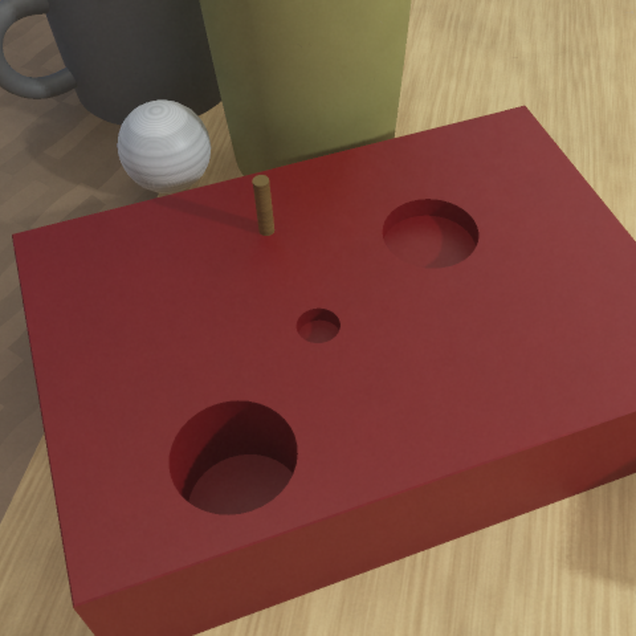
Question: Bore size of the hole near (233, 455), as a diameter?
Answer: 4 cm

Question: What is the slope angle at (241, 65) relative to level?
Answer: 87 degrees

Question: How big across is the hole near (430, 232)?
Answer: 3 cm

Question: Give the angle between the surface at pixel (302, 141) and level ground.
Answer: 86 degrees

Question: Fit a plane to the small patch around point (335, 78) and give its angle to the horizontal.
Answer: 87 degrees

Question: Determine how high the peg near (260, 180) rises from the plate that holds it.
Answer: 2 cm

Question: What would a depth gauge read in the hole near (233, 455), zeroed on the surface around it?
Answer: 3 cm

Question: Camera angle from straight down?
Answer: 38 degrees

